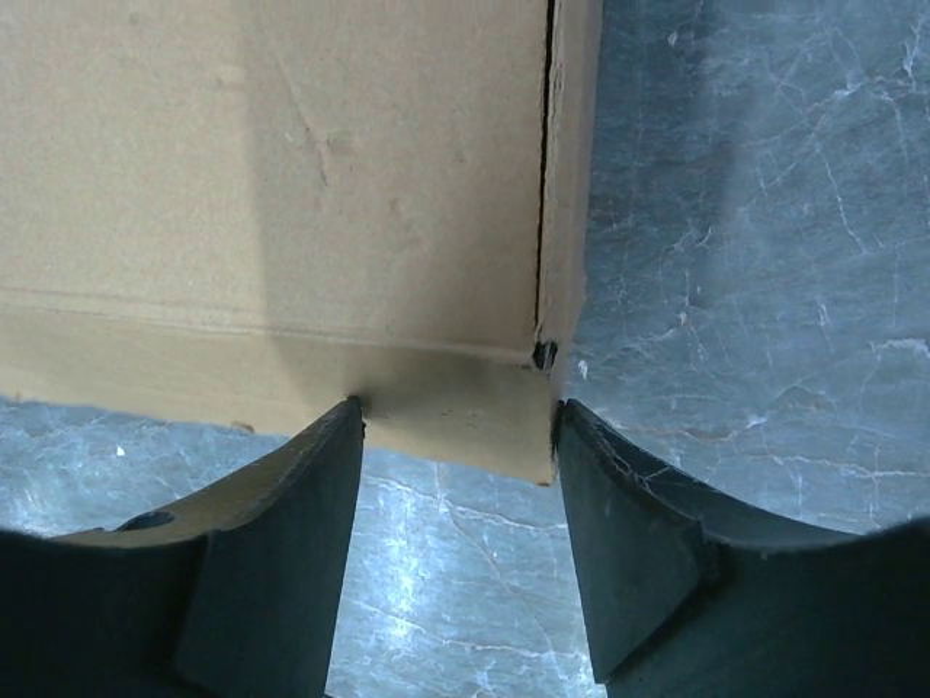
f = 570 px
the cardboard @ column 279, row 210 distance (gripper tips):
0.074 metres
